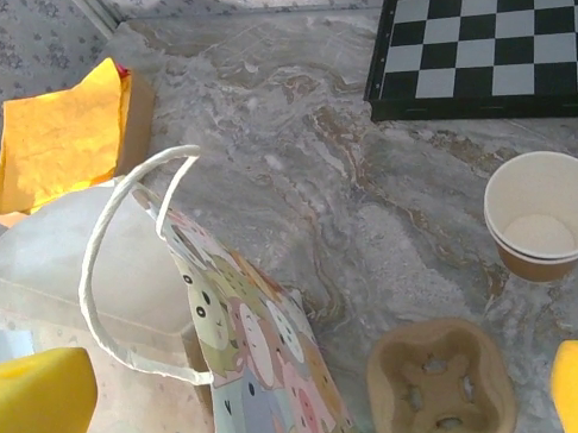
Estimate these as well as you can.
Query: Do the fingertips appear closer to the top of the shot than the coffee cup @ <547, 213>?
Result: no
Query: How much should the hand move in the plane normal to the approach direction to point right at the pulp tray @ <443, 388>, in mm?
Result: 106 right, then 249 down
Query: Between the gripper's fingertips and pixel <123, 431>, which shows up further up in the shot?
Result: the gripper's fingertips
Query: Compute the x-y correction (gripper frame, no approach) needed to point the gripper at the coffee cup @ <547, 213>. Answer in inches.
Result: 8.2 right, then 4.9 down
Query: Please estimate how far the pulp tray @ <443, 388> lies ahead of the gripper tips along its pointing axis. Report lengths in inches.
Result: 8.5
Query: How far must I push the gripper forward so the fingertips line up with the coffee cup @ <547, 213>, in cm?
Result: 30.2
